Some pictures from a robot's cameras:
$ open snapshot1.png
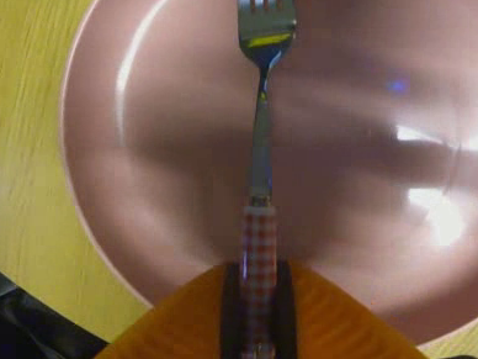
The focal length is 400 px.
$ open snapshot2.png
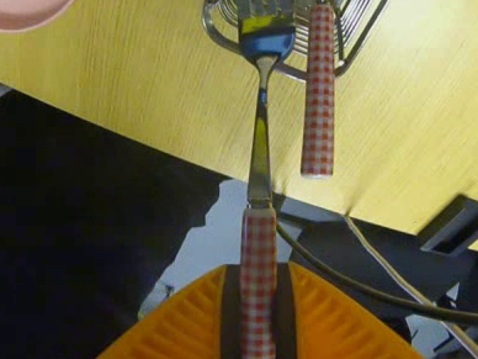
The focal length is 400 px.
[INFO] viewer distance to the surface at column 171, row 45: 289 mm
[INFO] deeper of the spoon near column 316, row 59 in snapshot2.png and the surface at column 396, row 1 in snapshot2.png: the surface at column 396, row 1 in snapshot2.png
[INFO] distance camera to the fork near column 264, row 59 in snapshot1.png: 141 mm
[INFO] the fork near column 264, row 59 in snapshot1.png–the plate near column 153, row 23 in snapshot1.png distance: 52 mm
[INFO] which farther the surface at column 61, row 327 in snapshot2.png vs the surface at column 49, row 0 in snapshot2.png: the surface at column 61, row 327 in snapshot2.png
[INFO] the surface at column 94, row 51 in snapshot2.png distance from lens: 307 mm
